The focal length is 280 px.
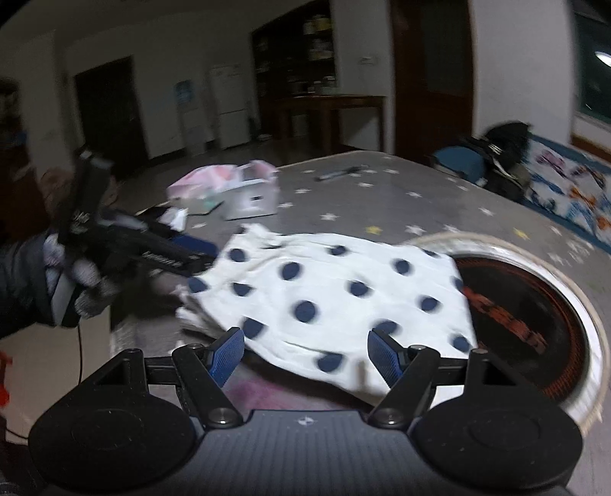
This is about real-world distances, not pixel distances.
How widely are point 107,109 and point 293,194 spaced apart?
4.572 m

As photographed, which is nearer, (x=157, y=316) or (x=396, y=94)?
(x=157, y=316)

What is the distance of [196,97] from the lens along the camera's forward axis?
373.8 cm

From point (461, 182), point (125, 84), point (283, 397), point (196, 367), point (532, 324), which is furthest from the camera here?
point (125, 84)

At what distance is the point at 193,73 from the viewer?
11.561ft

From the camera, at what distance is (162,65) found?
322.1 cm

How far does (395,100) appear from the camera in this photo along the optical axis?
223.2 cm

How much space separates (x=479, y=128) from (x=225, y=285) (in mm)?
2276

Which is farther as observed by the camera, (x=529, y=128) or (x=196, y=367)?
(x=529, y=128)

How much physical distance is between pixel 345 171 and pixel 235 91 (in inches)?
164.13

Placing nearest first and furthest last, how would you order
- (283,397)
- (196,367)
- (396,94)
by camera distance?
(196,367) < (283,397) < (396,94)

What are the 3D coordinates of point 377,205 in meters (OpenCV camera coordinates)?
(0.118, -0.096, 0.446)

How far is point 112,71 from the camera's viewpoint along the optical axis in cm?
284.0

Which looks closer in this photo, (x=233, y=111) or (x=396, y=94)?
(x=396, y=94)

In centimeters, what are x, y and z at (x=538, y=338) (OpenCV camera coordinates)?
(23.0, 7.3, 20.1)

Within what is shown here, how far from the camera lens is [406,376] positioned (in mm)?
74

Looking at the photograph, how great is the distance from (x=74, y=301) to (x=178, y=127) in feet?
15.172

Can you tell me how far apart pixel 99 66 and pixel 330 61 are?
351.2 cm

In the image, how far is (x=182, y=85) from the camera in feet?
11.629

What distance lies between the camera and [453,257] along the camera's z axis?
321 millimetres

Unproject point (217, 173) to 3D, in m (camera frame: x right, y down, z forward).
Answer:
(-0.161, -0.168, 0.493)

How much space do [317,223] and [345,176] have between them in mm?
213

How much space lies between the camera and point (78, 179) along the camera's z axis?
168 millimetres
